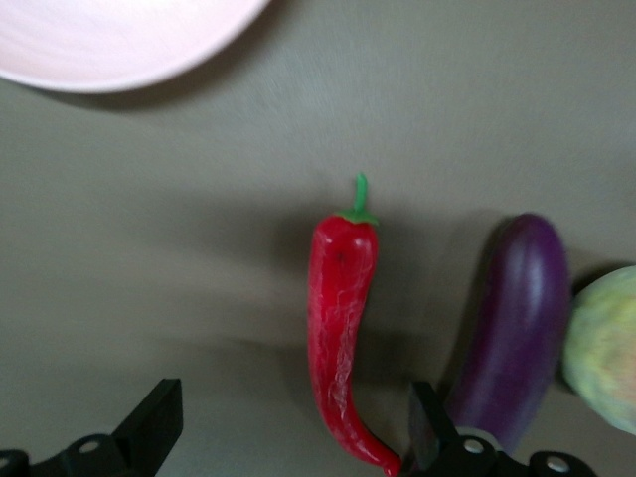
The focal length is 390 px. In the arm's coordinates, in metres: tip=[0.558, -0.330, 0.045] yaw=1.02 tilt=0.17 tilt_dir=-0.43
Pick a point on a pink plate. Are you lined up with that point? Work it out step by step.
Pink plate: at (109, 40)
Where the gripper would land: (300, 332)
Offset right in the image ~ -0.080 m
Offset up in the image ~ 0.148 m
Image right, in the arm's axes = (cos(yaw), sin(yaw)) = (cos(1.02), sin(1.02)) = (0.523, 0.852)
Image up, in the arm's axes = (-sin(yaw), cos(yaw)) = (-0.852, 0.523)
Move = offset right * image right + offset up * image up = -0.080 * (0.523, 0.852) + 0.148 * (-0.852, 0.523) = (-0.168, 0.009) m
New position = tip + move = (0.558, -0.330) + (-0.168, 0.009) = (0.390, -0.321) m
Length of the move = sqrt((-0.168)**2 + 0.009**2) = 0.168 m
Lined up (within 0.02 m)? 0.168 >= 0.02, so no
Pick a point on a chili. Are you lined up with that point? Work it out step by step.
Chili: at (340, 328)
Where the gripper would land: (300, 332)
Offset right in the image ~ 0.020 m
Offset up in the image ~ 0.017 m
Image right, in the arm's axes = (cos(yaw), sin(yaw)) = (cos(1.02), sin(1.02)) = (0.523, 0.852)
Image up, in the arm's axes = (-sin(yaw), cos(yaw)) = (-0.852, 0.523)
Move = offset right * image right + offset up * image up = 0.020 * (0.523, 0.852) + 0.017 * (-0.852, 0.523) = (-0.004, 0.026) m
New position = tip + move = (0.558, -0.330) + (-0.004, 0.026) = (0.554, -0.304) m
Length of the move = sqrt((-0.004)**2 + 0.026**2) = 0.026 m
Lined up (within 0.02 m)? 0.026 >= 0.02, so no
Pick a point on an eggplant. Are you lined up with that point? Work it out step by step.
Eggplant: at (517, 328)
Where the gripper would land: (300, 332)
Offset right in the image ~ 0.103 m
Offset up in the image ~ 0.016 m
Image right, in the arm's axes = (cos(yaw), sin(yaw)) = (cos(1.02), sin(1.02)) = (0.523, 0.852)
Image up, in the arm's axes = (-sin(yaw), cos(yaw)) = (-0.852, 0.523)
Move = offset right * image right + offset up * image up = 0.103 * (0.523, 0.852) + 0.016 * (-0.852, 0.523) = (0.040, 0.096) m
New position = tip + move = (0.558, -0.330) + (0.040, 0.096) = (0.598, -0.234) m
Length of the move = sqrt(0.040**2 + 0.096**2) = 0.104 m
Lined up (within 0.02 m)? 0.104 >= 0.02, so no
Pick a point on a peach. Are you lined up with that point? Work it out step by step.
Peach: at (606, 348)
Where the gripper would land: (300, 332)
Offset right in the image ~ 0.139 m
Offset up in the image ~ 0.011 m (measured parallel to the ground, though from here the point appears below the landing spot)
Image right, in the arm's axes = (cos(yaw), sin(yaw)) = (cos(1.02), sin(1.02)) = (0.523, 0.852)
Image up, in the arm's axes = (-sin(yaw), cos(yaw)) = (-0.852, 0.523)
Move = offset right * image right + offset up * image up = 0.139 * (0.523, 0.852) + 0.011 * (-0.852, 0.523) = (0.063, 0.124) m
New position = tip + move = (0.558, -0.330) + (0.063, 0.124) = (0.621, -0.206) m
Length of the move = sqrt(0.063**2 + 0.124**2) = 0.139 m
Lined up (within 0.02 m)? 0.139 >= 0.02, so no
